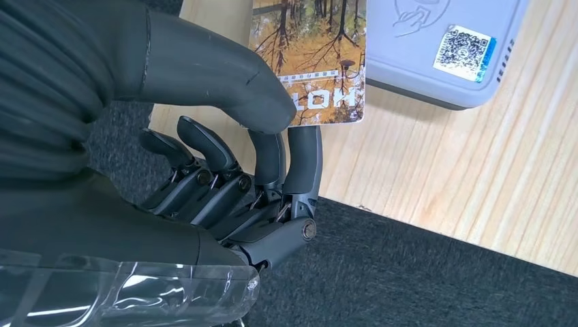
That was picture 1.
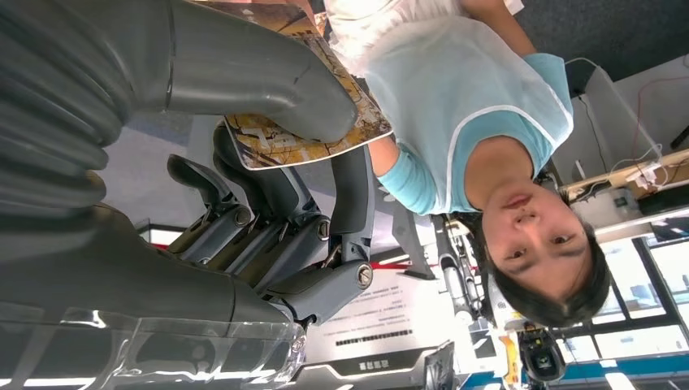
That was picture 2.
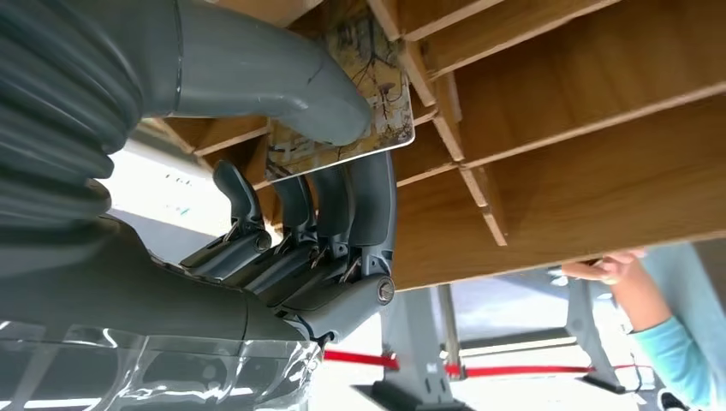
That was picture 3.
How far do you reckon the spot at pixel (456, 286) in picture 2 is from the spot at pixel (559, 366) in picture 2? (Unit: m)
0.59 m
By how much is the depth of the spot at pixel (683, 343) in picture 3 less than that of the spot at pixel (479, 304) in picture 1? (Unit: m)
0.25 m
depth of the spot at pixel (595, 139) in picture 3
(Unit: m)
0.17 m
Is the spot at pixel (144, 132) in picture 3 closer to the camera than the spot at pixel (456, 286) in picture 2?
yes
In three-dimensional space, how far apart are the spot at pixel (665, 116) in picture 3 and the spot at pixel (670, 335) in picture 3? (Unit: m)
0.70 m
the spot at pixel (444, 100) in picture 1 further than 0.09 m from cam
yes
